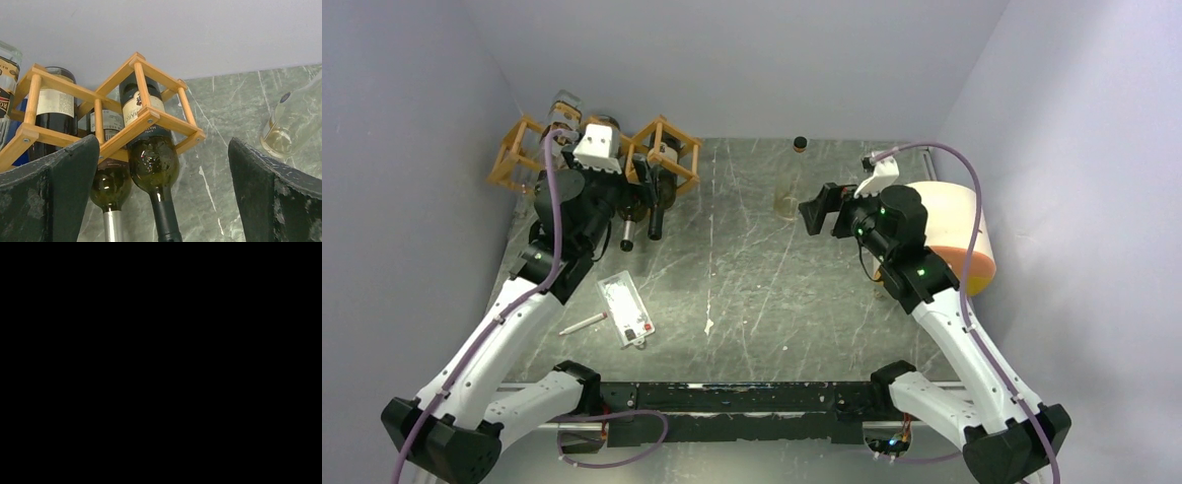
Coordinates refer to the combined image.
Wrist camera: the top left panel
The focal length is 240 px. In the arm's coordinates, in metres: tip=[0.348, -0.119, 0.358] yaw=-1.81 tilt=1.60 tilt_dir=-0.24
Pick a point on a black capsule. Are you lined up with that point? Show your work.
Black capsule: pixel (165, 216)
Where the gripper would land if lowered straight down: (159, 227)
Error right in the image ≈ 0.007 m
Error up in the image ≈ 0.013 m
Image right, in the arm's axes = (cos(yaw), sin(yaw)) = (cos(-1.81), sin(-1.81)) = (-0.237, -0.972)
Image up, in the arm's axes = (-sin(yaw), cos(yaw)) = (0.972, -0.237)
Move = error right · image right + error up · image up = 0.007 · (-0.237, -0.972) + 0.013 · (0.972, -0.237) = (0.011, -0.010) m
New position = tip + move = (0.348, -0.119) + (0.011, -0.010) = (0.359, -0.129) m
Length of the move = √(0.011² + (-0.010)²) = 0.015 m
Lined up (within 0.02 m)? 0.015 < 0.02, so yes
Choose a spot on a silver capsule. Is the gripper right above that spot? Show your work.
Silver capsule: pixel (113, 226)
Where the gripper would land if lowered straight down: (159, 227)
Error right in the image ≈ -0.068 m
Error up in the image ≈ 0.018 m
Image right, in the arm's axes = (cos(yaw), sin(yaw)) = (cos(-1.81), sin(-1.81)) = (-0.237, -0.972)
Image up, in the arm's axes = (-sin(yaw), cos(yaw)) = (0.972, -0.237)
Move = error right · image right + error up · image up = -0.068 · (-0.237, -0.972) + 0.018 · (0.972, -0.237) = (0.034, 0.062) m
New position = tip + move = (0.348, -0.119) + (0.034, 0.062) = (0.382, -0.057) m
Length of the move = √(0.034² + 0.062²) = 0.071 m
Lined up (within 0.02 m)? 0.071 ≥ 0.02, so no
